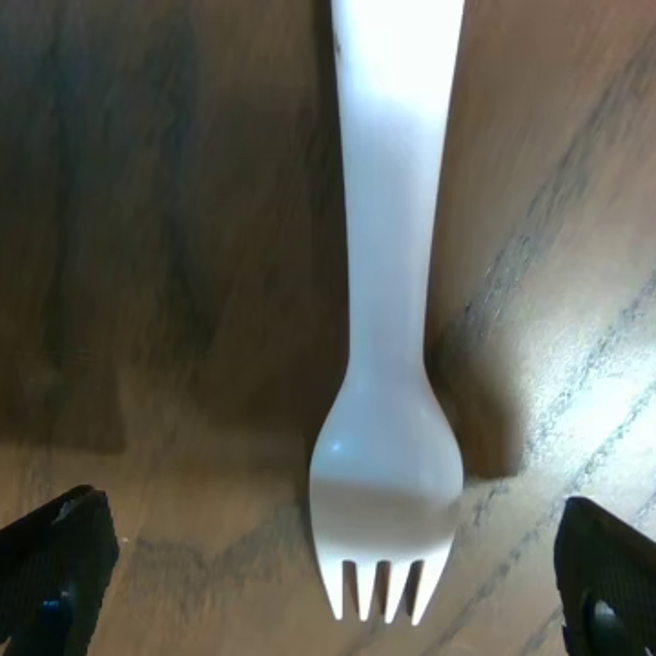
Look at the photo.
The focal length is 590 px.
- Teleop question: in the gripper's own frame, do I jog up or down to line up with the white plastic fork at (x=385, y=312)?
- Move the gripper up.
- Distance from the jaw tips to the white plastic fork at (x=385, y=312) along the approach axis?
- 15 millimeters ahead.
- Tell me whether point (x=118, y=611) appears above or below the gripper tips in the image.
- In the image, point (x=118, y=611) is below the gripper tips.
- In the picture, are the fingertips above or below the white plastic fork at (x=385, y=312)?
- In the picture, the fingertips are below the white plastic fork at (x=385, y=312).
